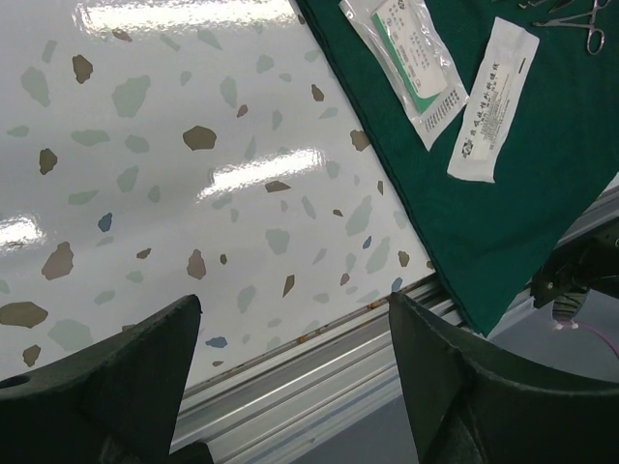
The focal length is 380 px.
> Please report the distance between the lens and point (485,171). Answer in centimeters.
34.8 centimetres
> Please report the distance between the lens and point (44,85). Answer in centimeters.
17.6 centimetres
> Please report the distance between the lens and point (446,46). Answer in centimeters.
28.1 centimetres
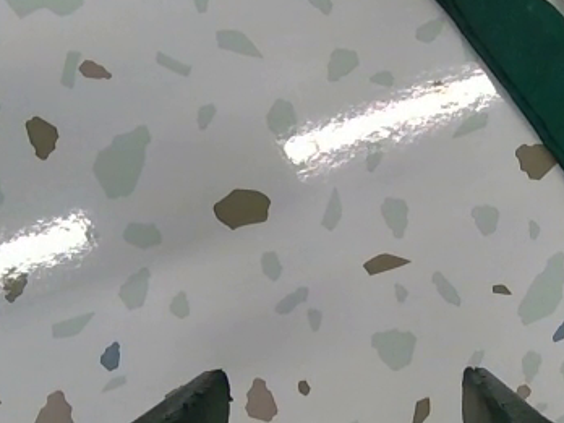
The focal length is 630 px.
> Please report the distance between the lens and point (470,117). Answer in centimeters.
22.9 centimetres
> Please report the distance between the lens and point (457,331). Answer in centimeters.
25.7 centimetres
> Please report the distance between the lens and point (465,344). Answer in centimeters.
26.0 centimetres
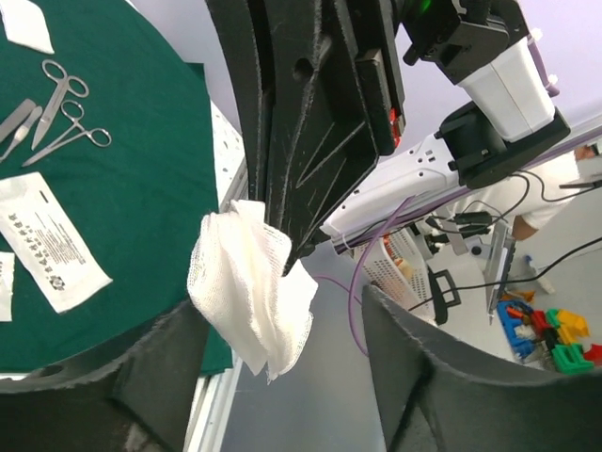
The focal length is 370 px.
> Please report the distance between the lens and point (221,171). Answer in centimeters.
64.2 centimetres
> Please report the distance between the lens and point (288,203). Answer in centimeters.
14.9 centimetres
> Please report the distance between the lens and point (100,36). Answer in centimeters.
51.8 centimetres
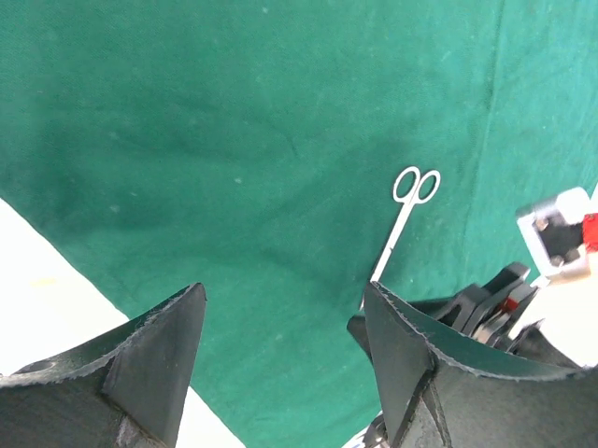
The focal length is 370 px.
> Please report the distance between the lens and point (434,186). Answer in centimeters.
29.2 centimetres
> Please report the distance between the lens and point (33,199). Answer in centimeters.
14.0 centimetres
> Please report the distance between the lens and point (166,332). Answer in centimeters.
10.4 centimetres
